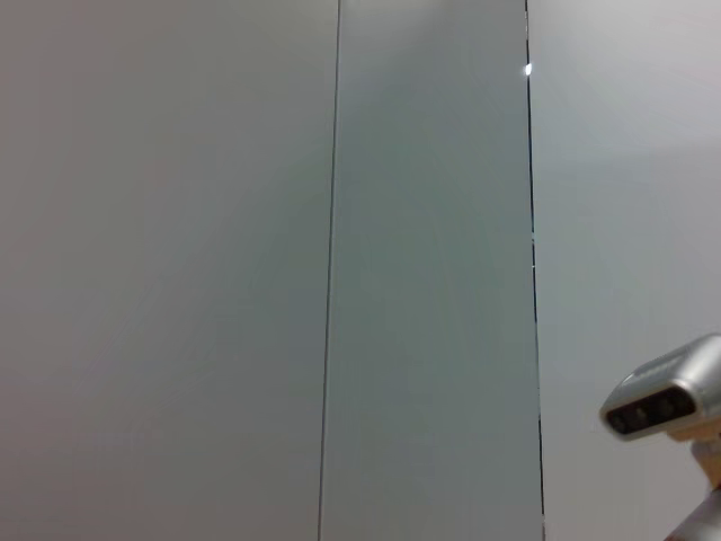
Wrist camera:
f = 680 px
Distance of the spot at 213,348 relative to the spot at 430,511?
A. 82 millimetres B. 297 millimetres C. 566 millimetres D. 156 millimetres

B.

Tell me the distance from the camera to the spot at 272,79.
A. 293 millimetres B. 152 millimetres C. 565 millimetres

C.

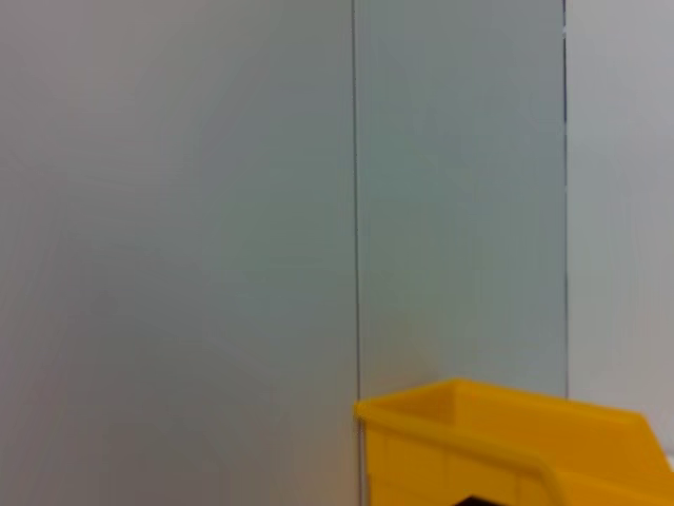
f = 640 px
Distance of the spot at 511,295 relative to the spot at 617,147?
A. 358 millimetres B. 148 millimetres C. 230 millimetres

C.

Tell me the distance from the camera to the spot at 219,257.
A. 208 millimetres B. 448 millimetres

B.

